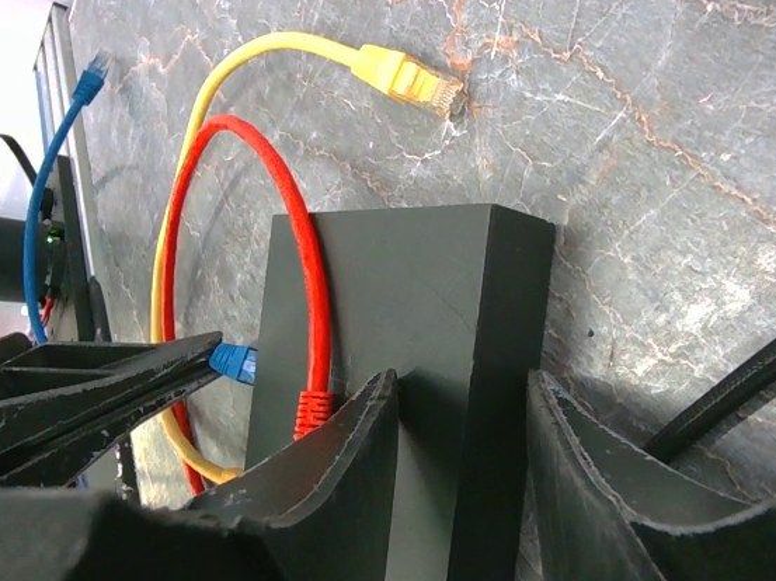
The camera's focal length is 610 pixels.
Q: lateral offset of the yellow plug from the end effector's fingertips. (in cm) Leave out the unit. Use signs: + is right.
-2.4
Estimate how much forward motion is left before the fingertips draw level with the yellow plug. (in cm) Leave out the unit.
9.7
